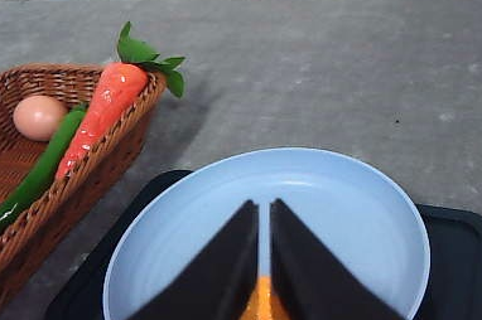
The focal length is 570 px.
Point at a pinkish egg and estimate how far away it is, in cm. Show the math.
Position in the image: (39, 117)
Endpoints: (25, 137), (48, 96)
Size in the image = √((48 - 25)² + (137 - 96)²) = 47 px
Actual size ≈ 4.2 cm
Depth = focal length × actual size / size in the image = 570 × 4.2 / 47 = 50.9 cm
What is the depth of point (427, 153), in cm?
44.5
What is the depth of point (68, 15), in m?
0.862
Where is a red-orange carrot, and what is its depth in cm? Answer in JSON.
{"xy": [104, 101], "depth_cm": 47.6}
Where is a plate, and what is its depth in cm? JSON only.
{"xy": [353, 216], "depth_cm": 38.2}
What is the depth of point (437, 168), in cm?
42.8
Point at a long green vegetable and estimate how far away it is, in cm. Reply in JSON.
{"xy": [24, 189], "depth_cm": 44.2}
